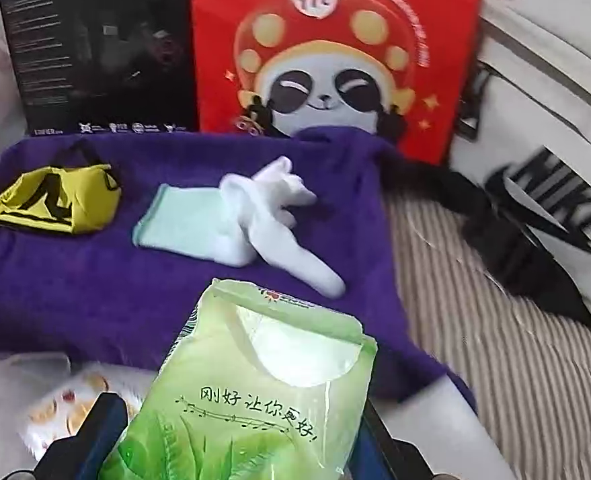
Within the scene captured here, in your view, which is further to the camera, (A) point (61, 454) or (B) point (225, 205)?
(B) point (225, 205)

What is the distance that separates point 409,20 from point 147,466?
0.329 meters

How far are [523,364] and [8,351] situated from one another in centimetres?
32.1

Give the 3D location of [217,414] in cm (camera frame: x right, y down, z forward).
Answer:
(-1.7, 3.8, 8.4)

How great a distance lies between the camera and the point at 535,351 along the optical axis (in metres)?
0.242

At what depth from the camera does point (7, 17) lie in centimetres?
29.9

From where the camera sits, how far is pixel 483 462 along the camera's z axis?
152 mm

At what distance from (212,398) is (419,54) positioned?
308mm

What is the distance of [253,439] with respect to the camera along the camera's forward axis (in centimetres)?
8.2

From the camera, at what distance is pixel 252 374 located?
9.0cm

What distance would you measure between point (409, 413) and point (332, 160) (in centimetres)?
21.8

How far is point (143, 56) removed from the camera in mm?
336

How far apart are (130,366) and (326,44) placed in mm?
273

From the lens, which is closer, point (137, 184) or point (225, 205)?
point (225, 205)

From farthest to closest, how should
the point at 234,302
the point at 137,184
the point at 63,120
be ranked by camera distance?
the point at 63,120
the point at 137,184
the point at 234,302

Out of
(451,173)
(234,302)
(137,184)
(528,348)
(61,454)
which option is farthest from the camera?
(451,173)

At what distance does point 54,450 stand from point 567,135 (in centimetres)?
33.5

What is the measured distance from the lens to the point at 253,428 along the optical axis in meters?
0.084

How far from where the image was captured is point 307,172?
1.101ft

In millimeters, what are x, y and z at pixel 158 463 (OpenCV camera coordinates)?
(-29, 49, 77)

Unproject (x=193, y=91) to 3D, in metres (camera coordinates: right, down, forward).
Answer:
(-0.089, -0.139, 0.358)

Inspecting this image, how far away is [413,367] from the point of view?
0.184 meters

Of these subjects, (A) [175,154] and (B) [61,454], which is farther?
(A) [175,154]
